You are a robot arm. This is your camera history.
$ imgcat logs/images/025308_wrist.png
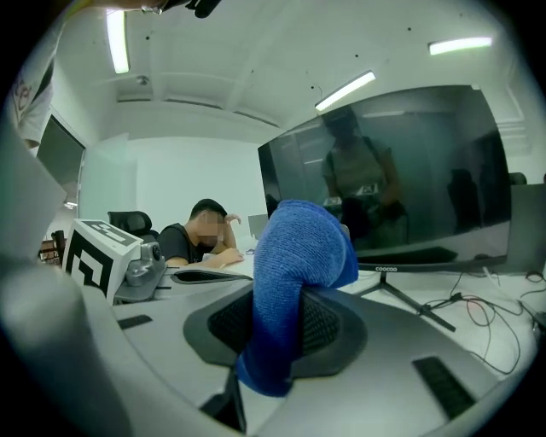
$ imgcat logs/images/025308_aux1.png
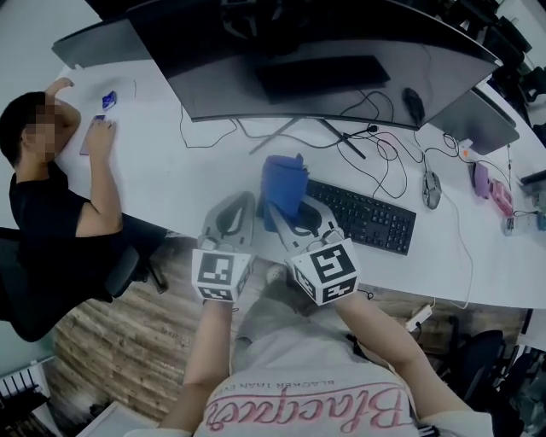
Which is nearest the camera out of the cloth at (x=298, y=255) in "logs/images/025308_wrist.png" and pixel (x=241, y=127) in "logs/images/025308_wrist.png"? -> That would be the cloth at (x=298, y=255) in "logs/images/025308_wrist.png".
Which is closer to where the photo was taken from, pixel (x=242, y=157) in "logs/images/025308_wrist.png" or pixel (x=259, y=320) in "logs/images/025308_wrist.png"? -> It's pixel (x=259, y=320) in "logs/images/025308_wrist.png".
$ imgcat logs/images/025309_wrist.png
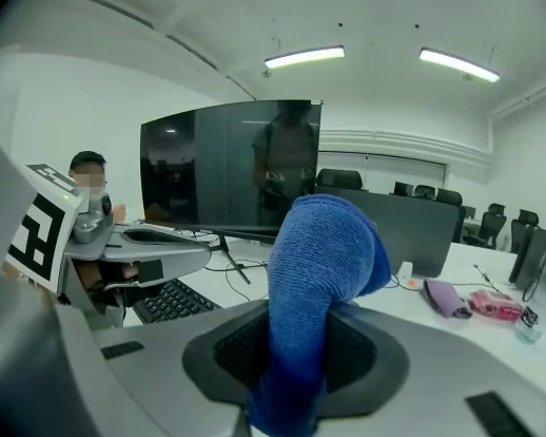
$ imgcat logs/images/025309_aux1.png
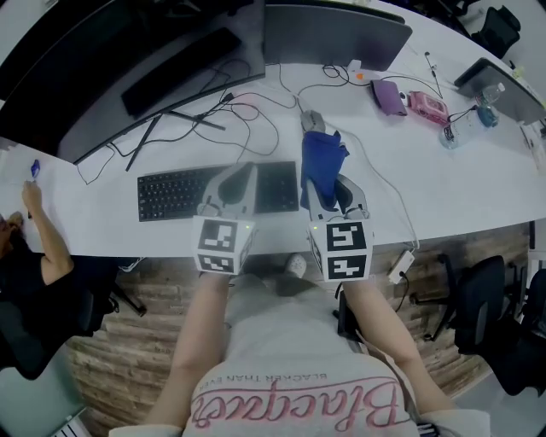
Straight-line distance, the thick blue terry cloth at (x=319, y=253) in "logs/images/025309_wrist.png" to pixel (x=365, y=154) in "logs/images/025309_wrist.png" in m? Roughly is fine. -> Just about 3.59 meters.
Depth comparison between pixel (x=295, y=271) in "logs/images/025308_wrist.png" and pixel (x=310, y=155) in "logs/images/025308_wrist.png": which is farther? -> It's pixel (x=310, y=155) in "logs/images/025308_wrist.png".
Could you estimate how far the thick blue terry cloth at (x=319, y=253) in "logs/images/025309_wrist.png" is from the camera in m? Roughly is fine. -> Roughly 0.08 meters from the viewpoint.
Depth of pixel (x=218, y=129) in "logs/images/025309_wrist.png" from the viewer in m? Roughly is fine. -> Looks like 0.39 meters.
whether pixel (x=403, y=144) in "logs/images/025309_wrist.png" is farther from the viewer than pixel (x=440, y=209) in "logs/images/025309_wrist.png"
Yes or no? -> yes
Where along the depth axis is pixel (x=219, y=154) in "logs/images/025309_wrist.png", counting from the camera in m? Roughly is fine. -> Around 0.41 meters.
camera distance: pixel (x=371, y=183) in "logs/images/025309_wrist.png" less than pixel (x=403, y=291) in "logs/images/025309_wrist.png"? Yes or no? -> no
